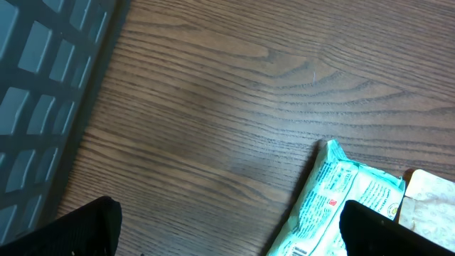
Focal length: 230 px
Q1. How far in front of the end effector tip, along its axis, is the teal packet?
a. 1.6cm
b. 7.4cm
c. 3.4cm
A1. b

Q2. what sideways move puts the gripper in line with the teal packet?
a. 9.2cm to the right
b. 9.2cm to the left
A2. a

